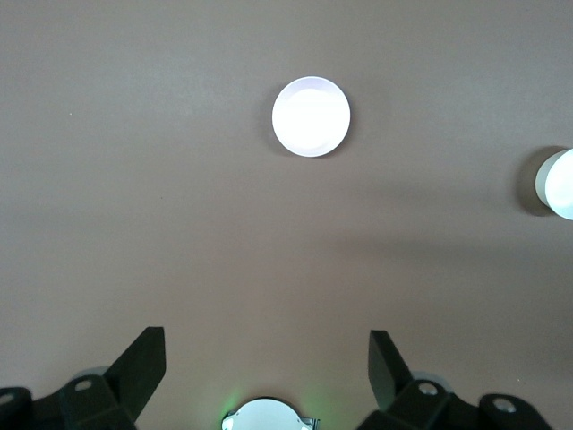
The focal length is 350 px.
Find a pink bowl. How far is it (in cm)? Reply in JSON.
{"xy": [310, 116], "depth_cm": 57.3}
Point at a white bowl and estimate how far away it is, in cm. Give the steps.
Position in the image: (559, 184)
Edge pixels: (553, 154), (553, 211)
Apparent size = 211 - 154 = 57 px
Actual size ~ 9.1 cm
Depth = focal length * actual size / apparent size = 350 * 9.1 / 57 = 55.9 cm
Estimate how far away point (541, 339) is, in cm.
63.8
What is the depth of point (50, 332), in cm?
70.5
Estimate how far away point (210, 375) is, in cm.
70.7
